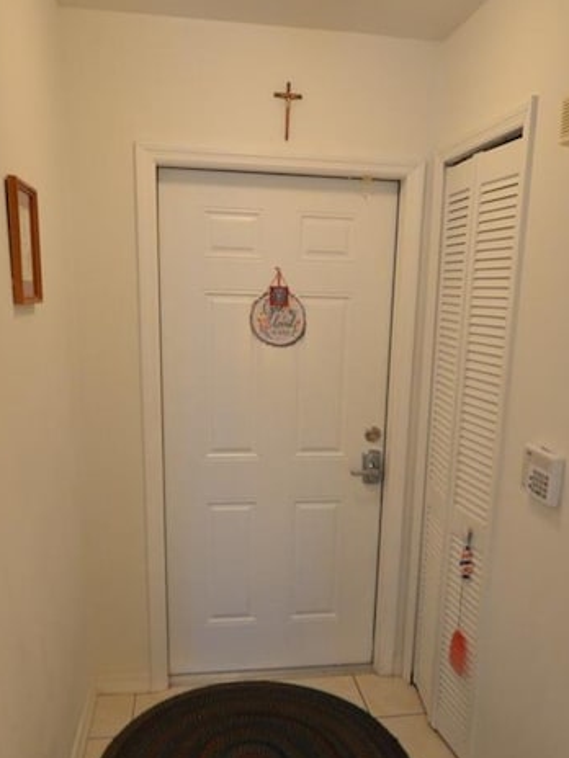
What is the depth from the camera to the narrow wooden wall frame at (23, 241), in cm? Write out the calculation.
Edges: (20, 178), (28, 307)
True size parallel to the image plane ~ 30.1 cm
Apparent size = sqrt((28 - 20)**2 + (307 - 178)**2) = 129 px
Focal length ~ 630 px
Distance from the camera = focal length * true size / apparent size = 630 * 30.1 / 129 = 147.0 cm
